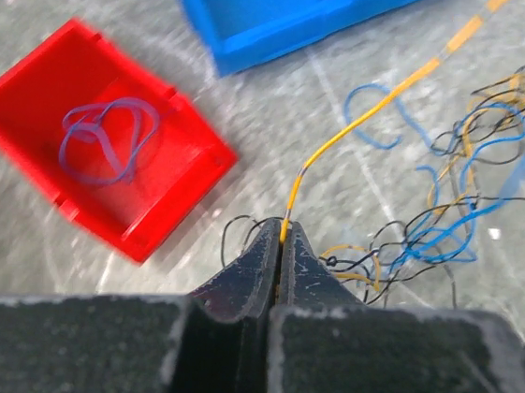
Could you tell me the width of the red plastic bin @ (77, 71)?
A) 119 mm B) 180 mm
A)
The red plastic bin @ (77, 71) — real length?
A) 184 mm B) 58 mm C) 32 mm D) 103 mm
A)
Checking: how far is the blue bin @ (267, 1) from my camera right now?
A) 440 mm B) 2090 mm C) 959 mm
A)
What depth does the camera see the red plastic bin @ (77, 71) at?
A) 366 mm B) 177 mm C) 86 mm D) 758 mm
A)
